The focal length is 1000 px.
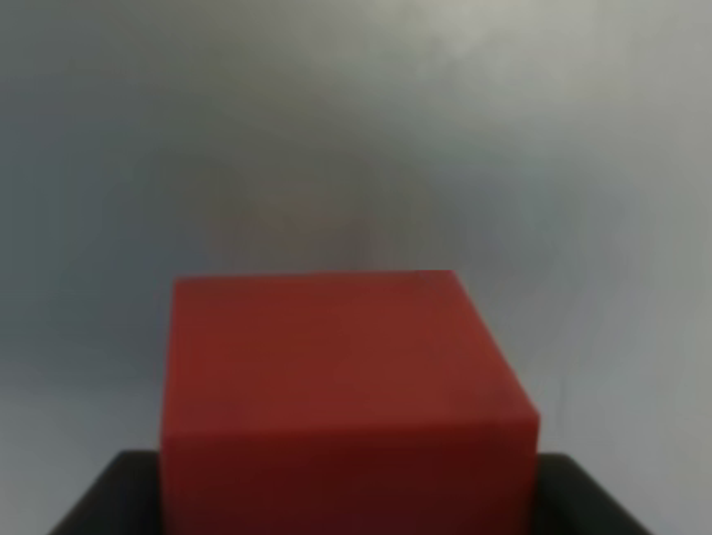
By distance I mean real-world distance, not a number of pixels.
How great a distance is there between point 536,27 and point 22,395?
119 millimetres

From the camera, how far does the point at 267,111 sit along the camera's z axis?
0.17 meters

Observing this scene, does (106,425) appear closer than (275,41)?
No

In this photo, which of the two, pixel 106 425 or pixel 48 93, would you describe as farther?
pixel 106 425

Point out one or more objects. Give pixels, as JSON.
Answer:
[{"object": "red cube", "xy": [337, 423]}]

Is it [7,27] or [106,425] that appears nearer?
[7,27]

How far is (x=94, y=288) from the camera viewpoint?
185 mm

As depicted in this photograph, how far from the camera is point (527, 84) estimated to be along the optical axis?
179 mm

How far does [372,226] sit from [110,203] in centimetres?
4.8

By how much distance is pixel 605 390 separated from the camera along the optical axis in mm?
201

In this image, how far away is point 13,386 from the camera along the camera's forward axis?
0.19m

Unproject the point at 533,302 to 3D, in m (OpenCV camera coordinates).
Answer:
(0.034, 0.007, 0.192)

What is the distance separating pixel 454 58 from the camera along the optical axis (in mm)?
175

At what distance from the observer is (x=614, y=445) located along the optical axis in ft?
0.68

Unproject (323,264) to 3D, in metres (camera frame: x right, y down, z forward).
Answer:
(-0.006, -0.001, 0.191)

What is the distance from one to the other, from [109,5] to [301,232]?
54mm

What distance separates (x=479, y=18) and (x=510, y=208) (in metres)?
0.04

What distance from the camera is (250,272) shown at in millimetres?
191
